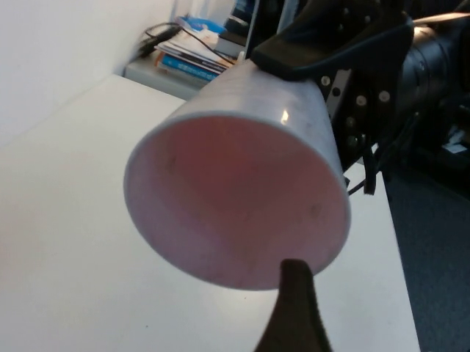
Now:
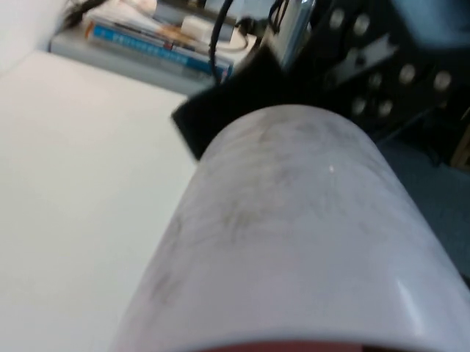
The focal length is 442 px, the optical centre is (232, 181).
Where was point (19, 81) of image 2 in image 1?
[98, 97]
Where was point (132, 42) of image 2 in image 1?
[194, 70]
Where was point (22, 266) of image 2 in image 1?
[94, 237]
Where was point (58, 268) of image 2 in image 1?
[122, 242]
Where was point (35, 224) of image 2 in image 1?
[106, 207]
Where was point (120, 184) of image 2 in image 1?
hidden
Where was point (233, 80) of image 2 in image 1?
moved
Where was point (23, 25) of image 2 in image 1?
[106, 51]
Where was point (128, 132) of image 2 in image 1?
hidden
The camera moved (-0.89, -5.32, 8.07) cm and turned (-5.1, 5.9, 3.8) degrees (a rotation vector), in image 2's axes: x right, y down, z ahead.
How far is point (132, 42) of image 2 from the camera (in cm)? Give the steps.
Same point in image 1: (194, 70)
Lens distortion: small
With the camera's turn undone = (194, 70) rotated by (5.1, -5.9, -3.8) degrees = (137, 29)
Disparity in y = 29 − 42 = -13 px
Pixels from centre = 29 − 181 = -152 px
Depth = (focal length × move down − pixels from centre × move ahead) / disparity = (442 × (-5.32) − (-152) × 8.07) / (-13) = (-2351.44 − (-1226.64)) / (-13) = -1124.8 / (-13) = 86.5 cm
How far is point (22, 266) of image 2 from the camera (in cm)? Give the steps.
Same point in image 1: (94, 237)
Lens distortion: small
With the camera's turn undone = (94, 237) rotated by (5.1, -5.9, -3.8) degrees = (47, 210)
Disparity in y = 210 − 266 = -56 px
Pixels from centre = 210 − 181 = 29 px
Depth = (focal length × move down − pixels from centre × move ahead) / disparity = (442 × (-5.32) − 29 × 8.07) / (-56) = (-2351.44 − 234.03) / (-56) = -2585.47 / (-56) = 46.2 cm
